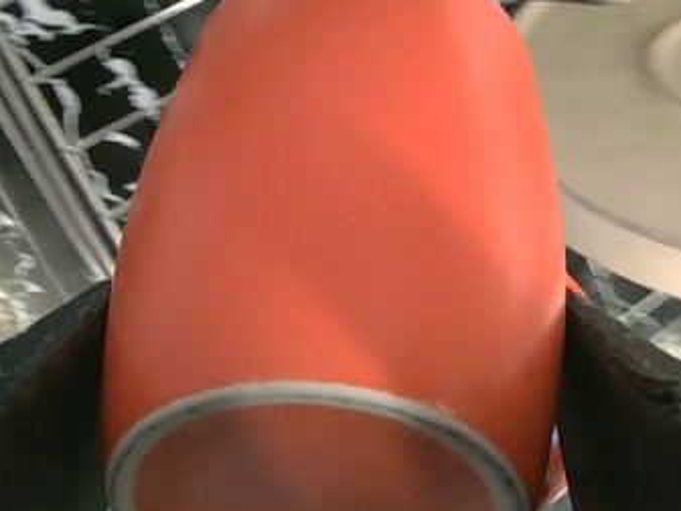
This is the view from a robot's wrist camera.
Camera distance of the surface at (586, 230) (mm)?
265 mm.

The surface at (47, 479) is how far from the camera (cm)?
10.1 cm.

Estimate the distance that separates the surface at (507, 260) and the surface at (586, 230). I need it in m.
0.169 m.

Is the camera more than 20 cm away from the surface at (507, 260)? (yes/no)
No.

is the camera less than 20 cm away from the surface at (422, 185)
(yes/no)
Yes.

